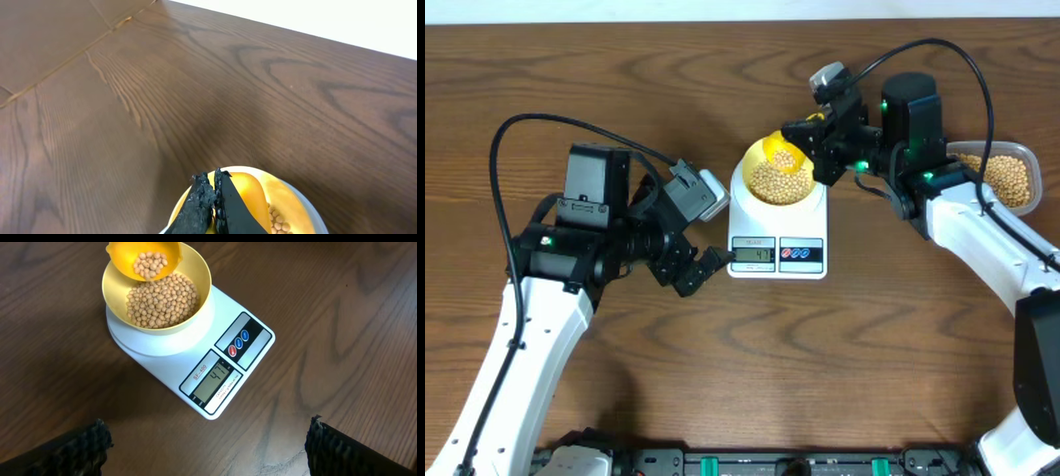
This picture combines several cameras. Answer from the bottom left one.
<question>Does the extended centerline of the gripper come within 0.03 m of the display near <211, 380>? Write 1 for yes and 0 for no.</question>
<answer>0</answer>
<question>How much more must the gripper move forward for its fingers to be level with the scoop near <144, 258>?</question>
<answer>About 0.212 m</answer>
<question>The scoop near <144, 258> is to the right of the end effector, true? Write 1 for yes and 0 for no.</question>
<answer>0</answer>
<question>How far must the fingertips go to be at the bowl near <202, 281>?</question>
<answer>About 0.205 m</answer>
<question>For the gripper to line up with the scoop near <144, 258>, what vertical move in the tool frame is needed?</question>
<answer>0.071 m up</answer>
<question>In the direction the fingers point, how far is the display near <211, 380> ahead of the jaws?</question>
<answer>About 0.161 m</answer>
